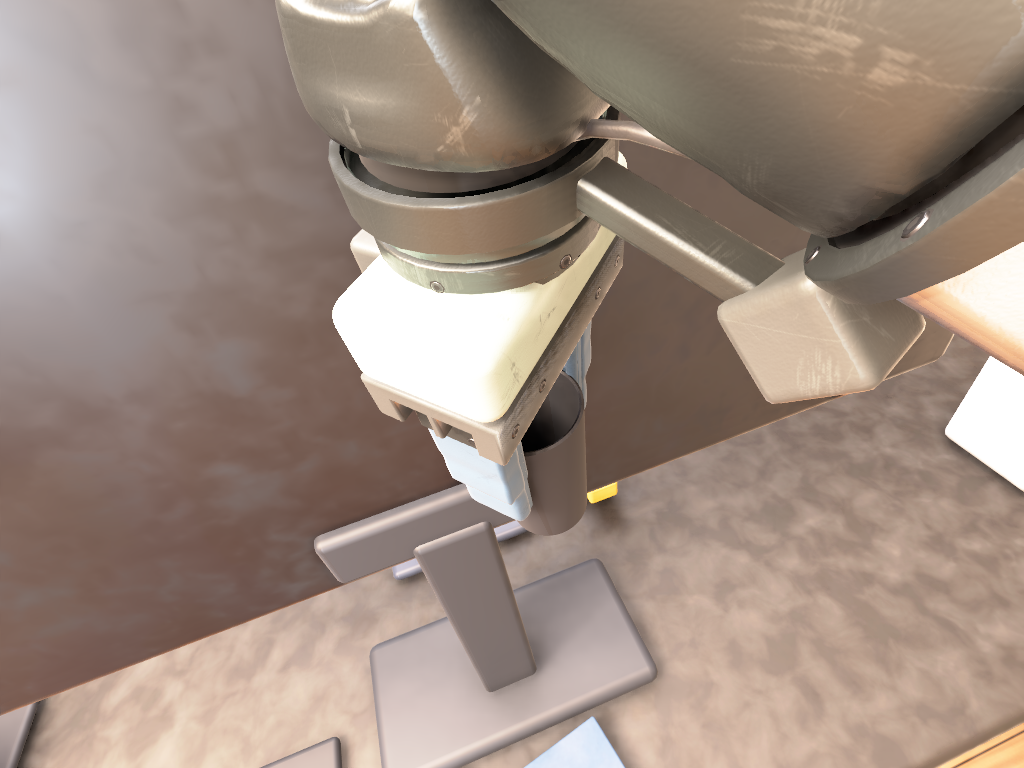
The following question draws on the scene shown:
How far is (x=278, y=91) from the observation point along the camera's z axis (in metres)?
0.217

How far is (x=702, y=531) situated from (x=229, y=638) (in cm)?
75.0

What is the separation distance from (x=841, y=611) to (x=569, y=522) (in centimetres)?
63.5

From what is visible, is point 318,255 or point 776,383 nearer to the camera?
point 776,383

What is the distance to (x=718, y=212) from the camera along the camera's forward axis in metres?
0.327

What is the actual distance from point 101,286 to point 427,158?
0.228m

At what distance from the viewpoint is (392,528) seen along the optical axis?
1.296ft

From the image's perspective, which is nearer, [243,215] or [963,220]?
[963,220]

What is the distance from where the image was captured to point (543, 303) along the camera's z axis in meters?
0.133

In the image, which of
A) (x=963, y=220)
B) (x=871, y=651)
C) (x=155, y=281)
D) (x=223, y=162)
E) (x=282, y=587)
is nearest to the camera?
(x=963, y=220)

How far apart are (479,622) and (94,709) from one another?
0.647 meters

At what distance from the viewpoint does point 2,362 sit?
24.6cm

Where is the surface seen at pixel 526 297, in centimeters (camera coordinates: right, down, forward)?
(0.4, -2.1, 12.7)

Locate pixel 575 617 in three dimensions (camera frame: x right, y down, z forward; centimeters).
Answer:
(8.7, 32.1, 70.1)

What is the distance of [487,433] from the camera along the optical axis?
13.9 cm

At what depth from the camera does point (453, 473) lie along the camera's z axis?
0.682 feet

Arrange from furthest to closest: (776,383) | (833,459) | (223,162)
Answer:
(833,459), (223,162), (776,383)

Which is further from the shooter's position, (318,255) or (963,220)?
(318,255)

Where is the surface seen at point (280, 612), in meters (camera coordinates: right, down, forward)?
(-0.364, 0.360, 0.803)

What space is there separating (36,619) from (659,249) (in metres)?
0.475

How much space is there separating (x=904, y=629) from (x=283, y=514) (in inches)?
30.10

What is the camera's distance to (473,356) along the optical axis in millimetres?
117

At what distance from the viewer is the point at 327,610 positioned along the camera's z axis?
0.794m
